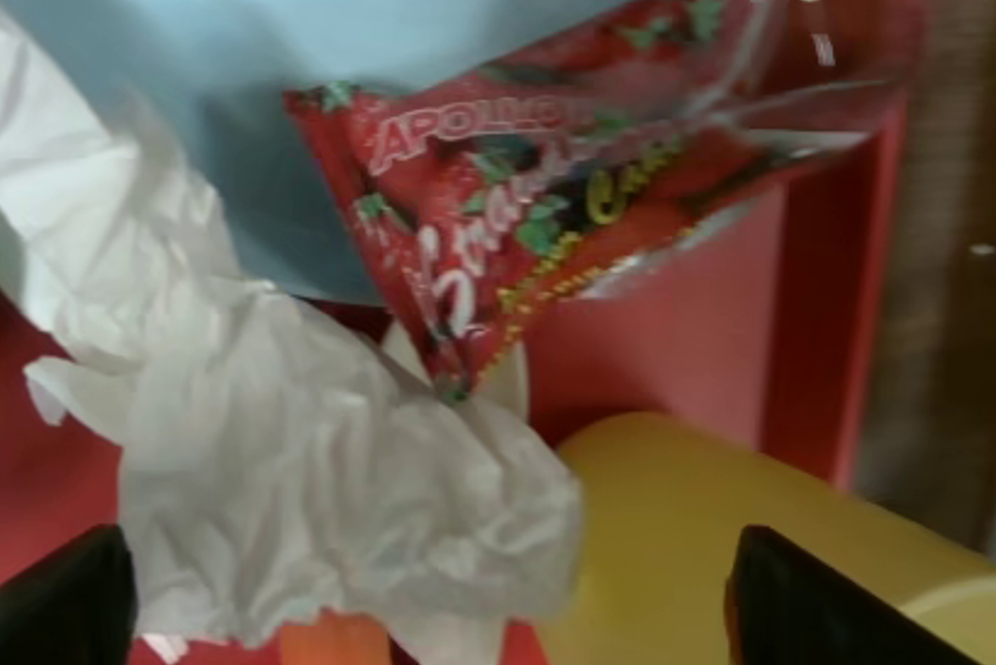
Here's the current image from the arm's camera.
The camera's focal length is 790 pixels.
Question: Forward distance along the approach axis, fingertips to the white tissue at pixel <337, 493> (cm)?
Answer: 1.0 cm

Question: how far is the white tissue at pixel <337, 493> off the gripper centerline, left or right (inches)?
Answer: 0.5 in to the left

